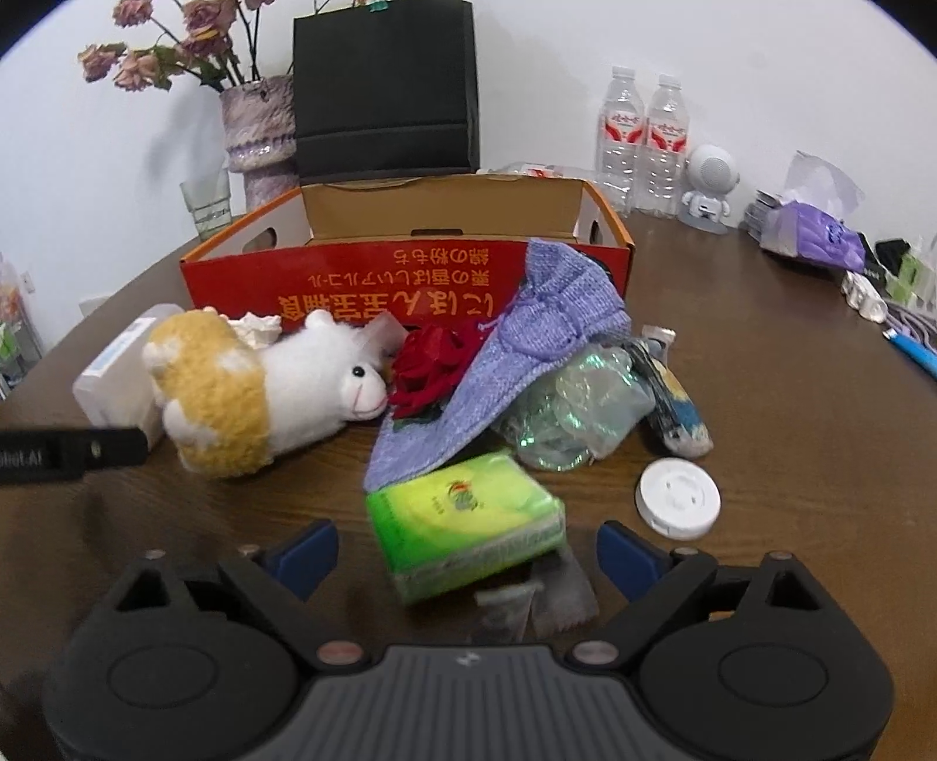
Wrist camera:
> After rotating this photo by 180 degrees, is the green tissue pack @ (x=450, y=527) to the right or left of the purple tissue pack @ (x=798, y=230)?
Right.
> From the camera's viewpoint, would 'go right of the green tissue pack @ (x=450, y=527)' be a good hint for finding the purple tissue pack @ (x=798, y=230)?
Yes.
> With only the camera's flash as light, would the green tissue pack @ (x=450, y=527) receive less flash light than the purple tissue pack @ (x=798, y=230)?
No.
